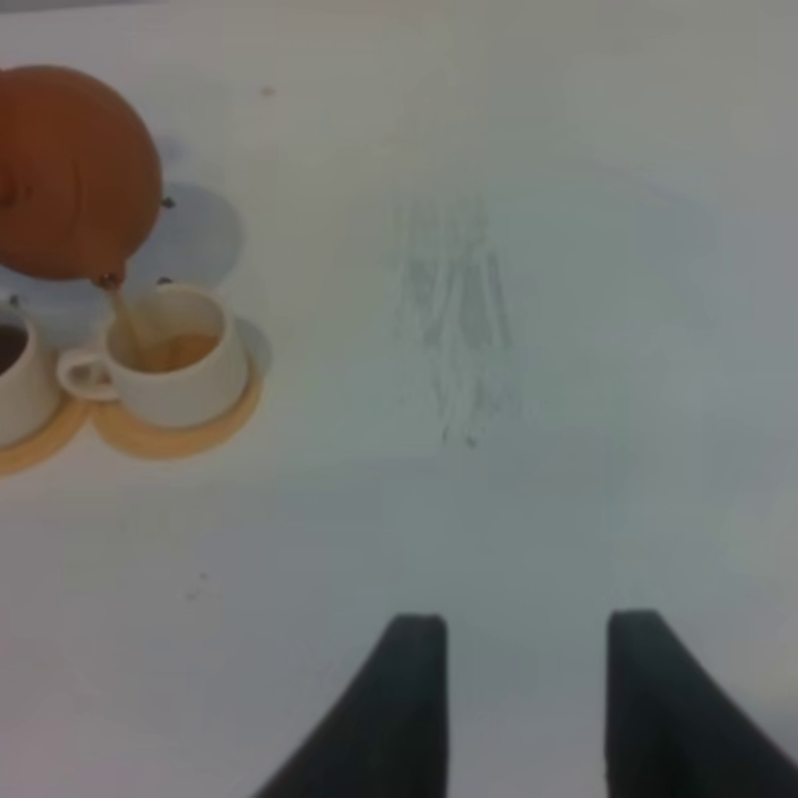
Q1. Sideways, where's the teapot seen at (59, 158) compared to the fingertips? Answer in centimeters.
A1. left by 14.5 cm

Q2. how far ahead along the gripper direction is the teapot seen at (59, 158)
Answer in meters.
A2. ~0.244 m

